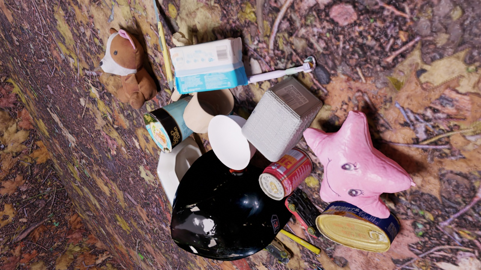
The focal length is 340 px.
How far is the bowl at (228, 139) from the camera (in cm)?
70.1
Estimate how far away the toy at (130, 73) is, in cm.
88.8
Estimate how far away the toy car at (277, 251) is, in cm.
89.5
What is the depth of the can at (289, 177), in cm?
66.6
